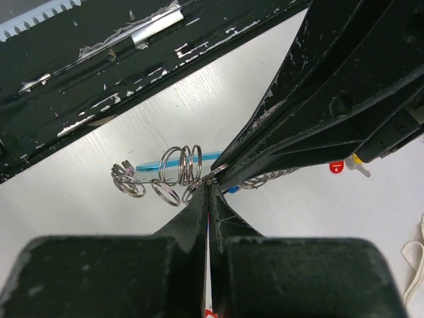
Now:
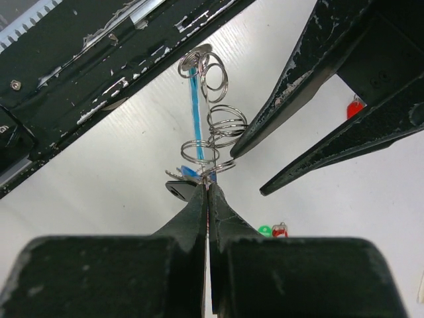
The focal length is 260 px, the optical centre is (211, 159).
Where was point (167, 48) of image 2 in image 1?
[165, 71]
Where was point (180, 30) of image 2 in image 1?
[179, 56]
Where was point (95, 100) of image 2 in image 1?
[82, 113]
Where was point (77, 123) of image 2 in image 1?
[58, 135]
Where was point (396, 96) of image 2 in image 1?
moved
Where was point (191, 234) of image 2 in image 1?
on the gripper
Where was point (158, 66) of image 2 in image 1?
[153, 87]
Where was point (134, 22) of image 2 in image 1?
[135, 41]
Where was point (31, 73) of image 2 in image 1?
[14, 76]
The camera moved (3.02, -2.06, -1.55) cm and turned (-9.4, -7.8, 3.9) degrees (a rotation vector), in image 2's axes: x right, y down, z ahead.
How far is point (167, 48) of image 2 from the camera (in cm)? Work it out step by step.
In image 1: (165, 71)
Lens distortion: small
Corrected for the turn = (165, 71) rotated by (9.4, 7.8, -3.9) degrees = (191, 25)
Shift in x = 191 - 167 = 24 px
Pixels from centre = 191 - 211 = -20 px
Depth = (focal length × move right - pixels from centre × move ahead) / shift = (260 × 3.02 - (-20) × (-1.55)) / 24 = (785.2 - 31) / 24 = 754.2 / 24 = 31.4 cm
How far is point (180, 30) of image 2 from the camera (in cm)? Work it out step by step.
In image 1: (179, 56)
Lens distortion: small
Corrected for the turn = (179, 56) rotated by (9.4, 7.8, -3.9) degrees = (204, 5)
Shift in y = 5 - 30 = -25 px
Pixels from centre = 5 - 159 = -154 px
Depth = (focal length × move down - pixels from centre × move ahead) / shift = (260 × (-2.06) - (-154) × (-1.55)) / (-25) = (-535.6 - 238.7) / (-25) = -774.3 / (-25) = 31.0 cm
